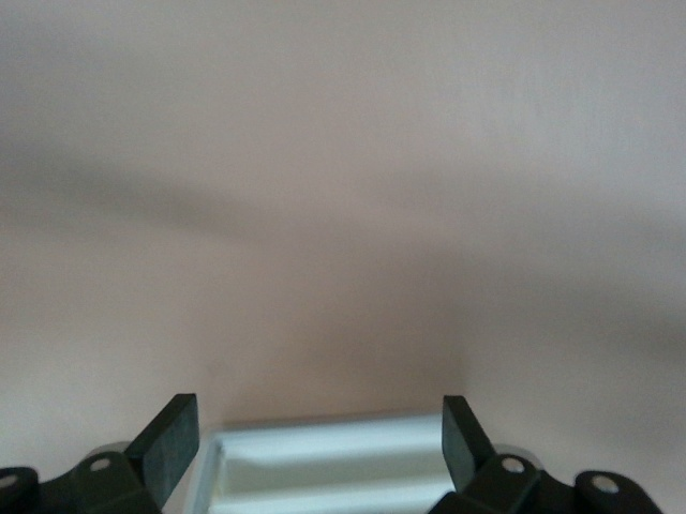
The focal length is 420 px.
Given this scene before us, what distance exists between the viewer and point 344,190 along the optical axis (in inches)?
13.90

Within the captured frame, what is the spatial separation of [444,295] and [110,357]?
0.328 meters

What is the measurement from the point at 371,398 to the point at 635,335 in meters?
0.293

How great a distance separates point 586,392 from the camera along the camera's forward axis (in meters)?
0.472

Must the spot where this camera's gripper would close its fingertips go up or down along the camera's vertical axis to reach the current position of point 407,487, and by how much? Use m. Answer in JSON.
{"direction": "down", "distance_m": 0.145}

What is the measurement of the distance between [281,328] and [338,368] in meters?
0.076

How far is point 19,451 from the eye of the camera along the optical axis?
1.430ft

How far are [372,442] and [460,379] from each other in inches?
4.56

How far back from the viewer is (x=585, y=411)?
48.4 cm

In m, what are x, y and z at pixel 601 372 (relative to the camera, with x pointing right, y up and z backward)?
(0.286, -0.124, -0.461)

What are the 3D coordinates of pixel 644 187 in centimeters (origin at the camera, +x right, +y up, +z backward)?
(27.2, 6.7, -37.6)

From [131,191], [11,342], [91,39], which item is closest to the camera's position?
[91,39]

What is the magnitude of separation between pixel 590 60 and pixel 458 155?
0.407 ft

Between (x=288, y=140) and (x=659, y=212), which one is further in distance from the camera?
(x=659, y=212)

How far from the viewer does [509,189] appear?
14.37 inches

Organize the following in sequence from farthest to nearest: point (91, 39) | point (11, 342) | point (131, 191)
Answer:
point (11, 342)
point (131, 191)
point (91, 39)

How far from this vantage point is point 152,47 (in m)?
0.298

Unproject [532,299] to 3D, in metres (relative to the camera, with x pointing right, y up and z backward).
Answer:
(0.186, -0.038, -0.414)

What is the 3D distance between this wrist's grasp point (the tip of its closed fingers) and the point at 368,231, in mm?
226

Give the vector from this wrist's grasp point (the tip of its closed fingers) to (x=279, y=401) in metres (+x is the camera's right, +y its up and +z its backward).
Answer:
(-0.061, -0.085, -0.275)

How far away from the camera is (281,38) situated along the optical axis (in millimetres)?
303

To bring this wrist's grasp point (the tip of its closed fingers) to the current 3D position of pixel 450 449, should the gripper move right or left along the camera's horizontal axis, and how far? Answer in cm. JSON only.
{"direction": "right", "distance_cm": 4.5}

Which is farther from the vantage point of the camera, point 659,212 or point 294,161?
point 659,212

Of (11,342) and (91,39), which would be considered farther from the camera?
(11,342)

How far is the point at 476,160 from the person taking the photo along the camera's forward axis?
0.352 meters

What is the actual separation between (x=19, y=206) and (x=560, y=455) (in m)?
0.630

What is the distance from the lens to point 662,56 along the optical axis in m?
0.330
